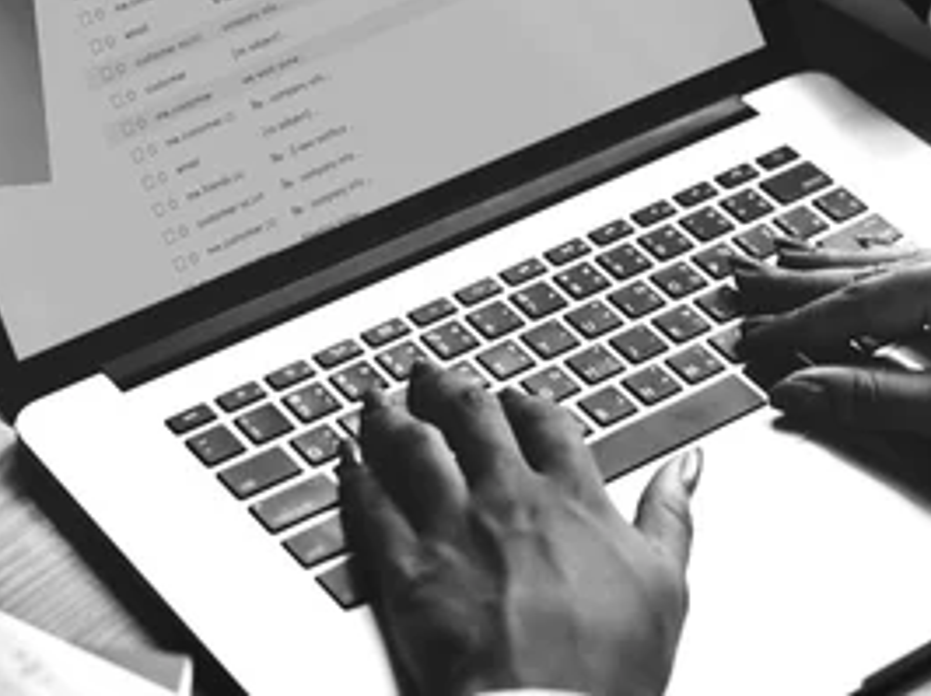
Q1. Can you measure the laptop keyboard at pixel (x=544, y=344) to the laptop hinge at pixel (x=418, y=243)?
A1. approximately 72 mm

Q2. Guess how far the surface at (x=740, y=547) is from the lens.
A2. approximately 1026 mm

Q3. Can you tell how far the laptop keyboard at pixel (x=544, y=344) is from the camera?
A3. approximately 1092 mm

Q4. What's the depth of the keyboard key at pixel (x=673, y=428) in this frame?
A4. approximately 1064 mm

